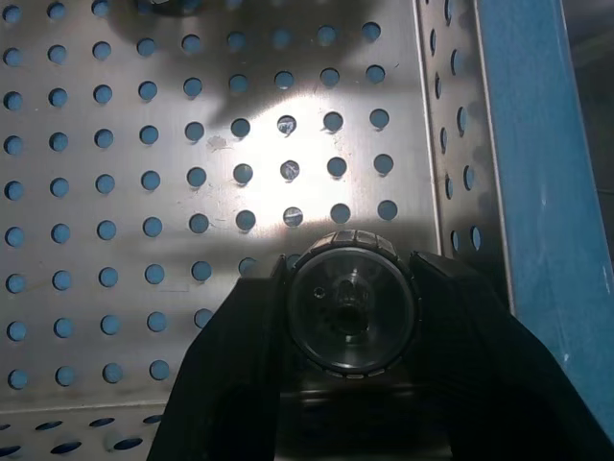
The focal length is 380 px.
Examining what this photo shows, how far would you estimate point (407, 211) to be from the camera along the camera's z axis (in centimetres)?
12.0

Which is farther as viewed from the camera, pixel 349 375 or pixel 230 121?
pixel 230 121

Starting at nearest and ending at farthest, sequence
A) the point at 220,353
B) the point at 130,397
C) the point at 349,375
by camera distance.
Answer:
1. the point at 220,353
2. the point at 349,375
3. the point at 130,397

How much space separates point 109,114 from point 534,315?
0.464 ft

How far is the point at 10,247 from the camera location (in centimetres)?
12.9

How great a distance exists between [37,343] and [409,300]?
0.408ft

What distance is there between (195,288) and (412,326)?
0.230 ft

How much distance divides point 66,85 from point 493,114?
0.14m

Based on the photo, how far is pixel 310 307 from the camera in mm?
105

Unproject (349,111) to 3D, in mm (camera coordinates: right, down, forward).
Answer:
(14, -40, 126)

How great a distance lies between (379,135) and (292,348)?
77 mm

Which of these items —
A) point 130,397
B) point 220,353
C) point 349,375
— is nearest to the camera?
point 220,353

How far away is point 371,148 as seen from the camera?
4.89 inches

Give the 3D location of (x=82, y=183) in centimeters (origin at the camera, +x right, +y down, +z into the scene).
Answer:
(-7.8, -1.7, 12.9)

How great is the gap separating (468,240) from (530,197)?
19 mm

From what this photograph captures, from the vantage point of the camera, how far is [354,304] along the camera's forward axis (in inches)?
3.98

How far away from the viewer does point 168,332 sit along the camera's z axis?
0.12 meters

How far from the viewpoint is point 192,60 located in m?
0.13

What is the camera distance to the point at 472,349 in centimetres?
6.9

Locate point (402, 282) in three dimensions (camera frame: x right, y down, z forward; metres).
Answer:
(0.025, 0.013, 0.100)

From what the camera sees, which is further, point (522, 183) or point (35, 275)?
point (35, 275)

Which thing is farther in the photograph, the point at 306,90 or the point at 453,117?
the point at 306,90

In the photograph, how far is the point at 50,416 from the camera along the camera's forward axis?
0.391 feet
